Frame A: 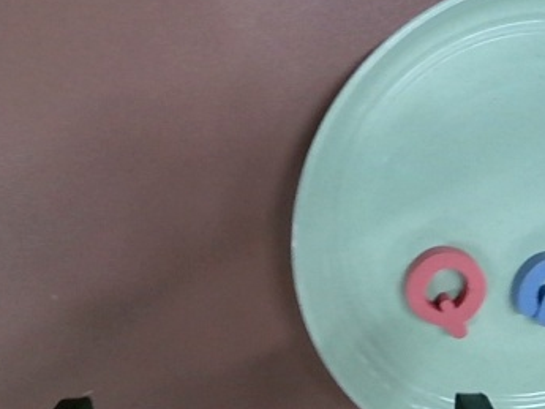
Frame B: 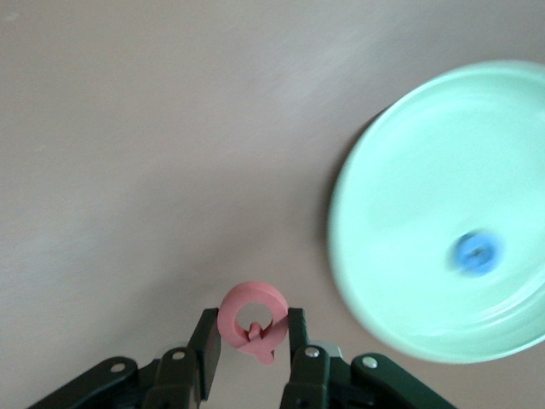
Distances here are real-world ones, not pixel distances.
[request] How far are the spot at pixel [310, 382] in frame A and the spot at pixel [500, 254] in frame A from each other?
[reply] My estimate is 9.9 cm.
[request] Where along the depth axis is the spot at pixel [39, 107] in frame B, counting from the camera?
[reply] 21.6 cm from the camera.
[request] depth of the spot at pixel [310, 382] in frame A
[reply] Around 26.9 cm.
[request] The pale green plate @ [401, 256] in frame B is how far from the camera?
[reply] The pale green plate @ [401, 256] in frame B sits about 24.0 cm away.
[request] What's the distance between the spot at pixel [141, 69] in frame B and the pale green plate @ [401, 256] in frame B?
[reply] About 22.2 cm.
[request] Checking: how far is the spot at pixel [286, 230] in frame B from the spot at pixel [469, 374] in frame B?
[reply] Straight line: 19.2 cm.
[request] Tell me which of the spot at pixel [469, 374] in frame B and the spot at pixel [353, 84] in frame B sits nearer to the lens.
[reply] The spot at pixel [353, 84] in frame B is closer.
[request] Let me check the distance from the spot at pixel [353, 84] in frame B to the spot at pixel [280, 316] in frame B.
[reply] I'd say 15.9 cm.
